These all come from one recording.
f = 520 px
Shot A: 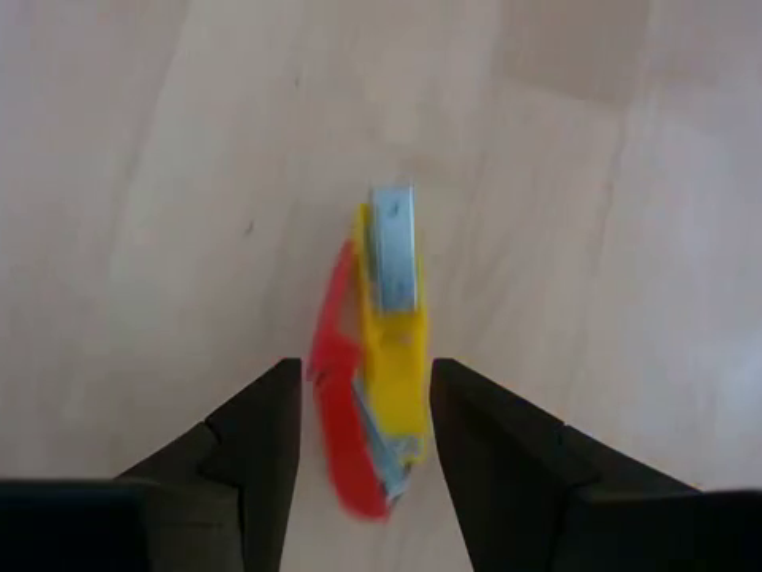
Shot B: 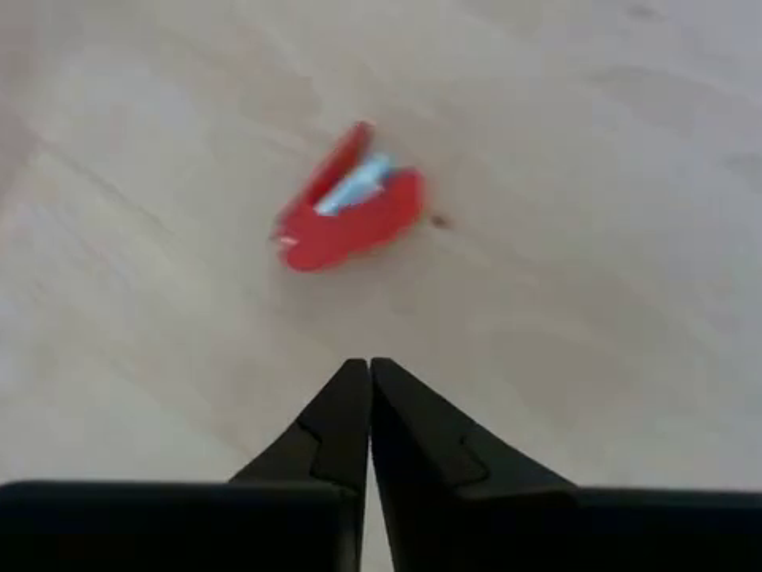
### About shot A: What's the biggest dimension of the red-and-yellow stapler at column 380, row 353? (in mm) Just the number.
90

